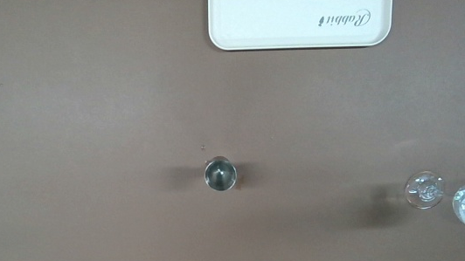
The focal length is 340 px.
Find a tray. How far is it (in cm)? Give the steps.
Pixel: (299, 37)
Edges: (207, 8), (392, 8)
Size in pixels = 392 − 207 = 185 px
Real size ≈ 31.3 cm
Distance from the camera = focal length × real size / size in pixels = 340 × 31.3 / 185 = 57.5 cm
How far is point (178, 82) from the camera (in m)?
0.604
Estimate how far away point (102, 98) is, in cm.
61.3
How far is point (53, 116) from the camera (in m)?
0.621
